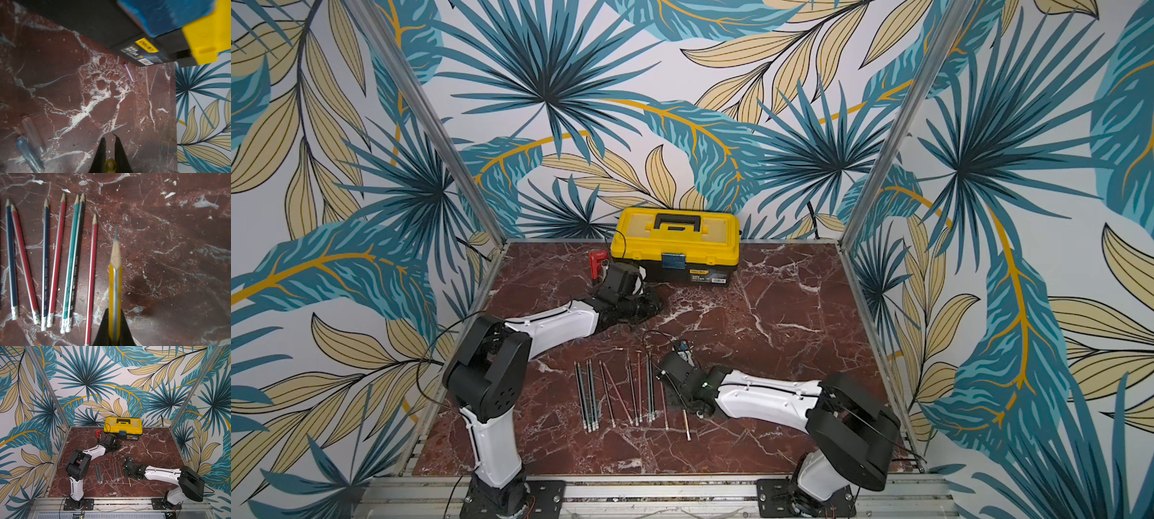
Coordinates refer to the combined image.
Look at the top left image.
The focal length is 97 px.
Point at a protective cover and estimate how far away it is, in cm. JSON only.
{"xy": [31, 134], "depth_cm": 11.8}
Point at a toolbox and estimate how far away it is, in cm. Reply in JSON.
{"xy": [205, 29], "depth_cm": 9.9}
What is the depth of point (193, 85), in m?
0.532
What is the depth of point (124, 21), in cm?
11.6
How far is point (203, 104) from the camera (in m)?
0.497
